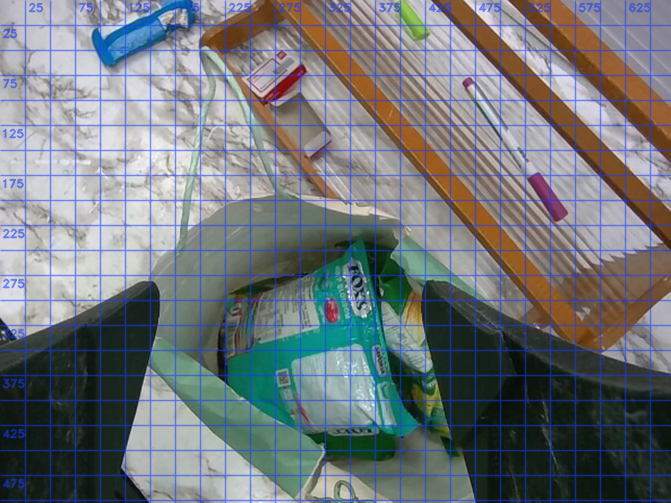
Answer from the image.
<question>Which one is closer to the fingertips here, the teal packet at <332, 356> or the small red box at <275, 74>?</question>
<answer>I'd say the teal packet.</answer>
